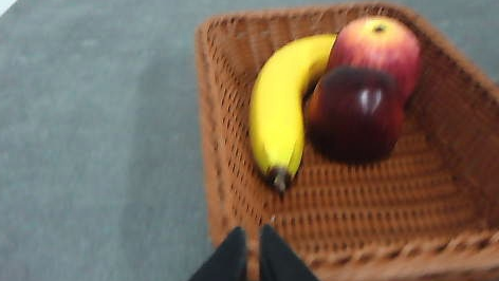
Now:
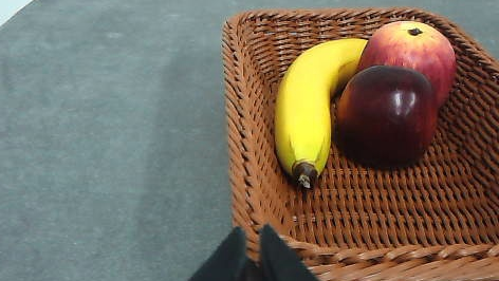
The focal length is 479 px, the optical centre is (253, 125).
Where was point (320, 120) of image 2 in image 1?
[293, 122]
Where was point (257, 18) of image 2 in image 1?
[228, 21]
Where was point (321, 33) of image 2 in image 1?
[292, 30]
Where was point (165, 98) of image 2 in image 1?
[144, 105]
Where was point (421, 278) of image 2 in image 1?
[389, 272]
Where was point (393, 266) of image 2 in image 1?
[361, 264]
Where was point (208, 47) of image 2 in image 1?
[184, 48]
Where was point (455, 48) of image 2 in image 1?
[418, 41]
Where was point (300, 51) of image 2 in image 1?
[272, 50]
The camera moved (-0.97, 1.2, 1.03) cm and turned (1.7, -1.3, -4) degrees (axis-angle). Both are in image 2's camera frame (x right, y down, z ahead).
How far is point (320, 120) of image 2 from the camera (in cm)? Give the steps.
Match in image 1: (293, 122)
Lens distortion: small
Corrected for the turn = (293, 122) rotated by (-1.7, 1.3, 4) degrees = (304, 139)
Disparity in y = 139 − 120 = 19 px
Pixels from centre = 139 − 125 = 14 px
Depth = (focal length × move down − pixels from centre × move ahead) / disparity = (479 × 1.2 − 14 × 1.03) / 19 = (574.8 − 14.42) / 19 = 560.38 / 19 = 29.5 cm
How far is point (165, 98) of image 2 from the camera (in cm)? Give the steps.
Match in image 1: (144, 105)
Lens distortion: small
Corrected for the turn = (144, 105) rotated by (-1.7, 1.3, 4) degrees = (157, 112)
Disparity in y = 112 − 98 = 14 px
Pixels from centre = 112 − 125 = -13 px
Depth = (focal length × move down − pixels from centre × move ahead) / disparity = (479 × 1.2 − (-13) × 1.03) / 14 = (574.8 − (-13.39)) / 14 = 588.19 / 14 = 42.0 cm
